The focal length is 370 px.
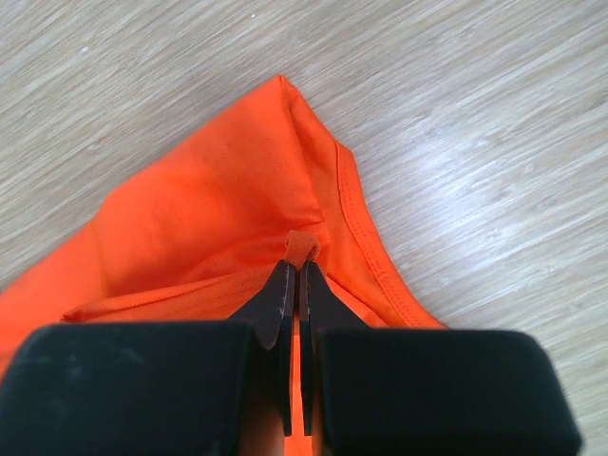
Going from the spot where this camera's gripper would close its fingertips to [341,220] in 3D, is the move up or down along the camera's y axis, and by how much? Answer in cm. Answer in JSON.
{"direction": "up", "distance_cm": 2.2}

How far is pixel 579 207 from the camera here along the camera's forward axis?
21.6cm

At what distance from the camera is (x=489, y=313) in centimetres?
23.1

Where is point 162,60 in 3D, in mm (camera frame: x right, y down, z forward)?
(-85, -99, 219)

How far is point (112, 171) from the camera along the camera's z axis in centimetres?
23.4

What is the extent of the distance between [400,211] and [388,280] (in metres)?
0.042

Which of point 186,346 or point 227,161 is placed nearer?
point 186,346

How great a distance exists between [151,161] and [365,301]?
6.23 inches

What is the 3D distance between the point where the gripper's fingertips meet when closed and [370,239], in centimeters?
8.5

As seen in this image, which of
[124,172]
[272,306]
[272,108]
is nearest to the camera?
[272,306]

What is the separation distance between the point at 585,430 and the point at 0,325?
397 millimetres

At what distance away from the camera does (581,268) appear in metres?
0.223

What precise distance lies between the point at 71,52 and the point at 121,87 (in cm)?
3.6

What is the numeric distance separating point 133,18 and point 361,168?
0.161 meters

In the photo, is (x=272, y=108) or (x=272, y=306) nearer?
(x=272, y=306)

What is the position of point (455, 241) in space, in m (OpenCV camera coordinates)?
(0.091, 0.009, 0.225)

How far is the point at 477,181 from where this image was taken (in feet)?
0.715

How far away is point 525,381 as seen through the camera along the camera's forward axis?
3.2 centimetres

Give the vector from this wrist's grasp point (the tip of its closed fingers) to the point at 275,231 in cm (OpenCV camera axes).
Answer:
(-1.5, -1.6, 7.2)

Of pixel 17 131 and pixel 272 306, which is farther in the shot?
pixel 17 131

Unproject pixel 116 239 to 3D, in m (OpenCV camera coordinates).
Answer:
(-0.116, 0.007, 0.227)

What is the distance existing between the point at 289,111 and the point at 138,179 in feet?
0.322

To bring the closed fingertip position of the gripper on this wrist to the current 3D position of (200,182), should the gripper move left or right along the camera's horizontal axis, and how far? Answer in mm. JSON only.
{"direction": "left", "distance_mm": 59}

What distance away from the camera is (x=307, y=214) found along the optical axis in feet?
0.699

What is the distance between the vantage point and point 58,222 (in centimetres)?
24.4

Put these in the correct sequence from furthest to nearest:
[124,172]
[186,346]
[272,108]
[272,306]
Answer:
[124,172], [272,108], [272,306], [186,346]

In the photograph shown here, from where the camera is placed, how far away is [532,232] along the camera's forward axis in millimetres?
221
